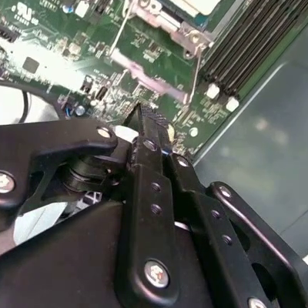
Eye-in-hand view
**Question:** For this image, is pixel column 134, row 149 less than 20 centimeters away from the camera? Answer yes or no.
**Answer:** yes

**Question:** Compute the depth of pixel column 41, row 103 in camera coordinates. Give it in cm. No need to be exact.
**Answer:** 26 centimeters

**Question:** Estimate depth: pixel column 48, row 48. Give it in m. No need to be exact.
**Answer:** 0.23 meters

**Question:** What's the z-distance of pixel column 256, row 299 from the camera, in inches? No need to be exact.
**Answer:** 3 inches

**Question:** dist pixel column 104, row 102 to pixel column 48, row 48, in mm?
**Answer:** 62 millimeters

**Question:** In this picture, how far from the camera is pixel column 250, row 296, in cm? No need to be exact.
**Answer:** 7 centimeters

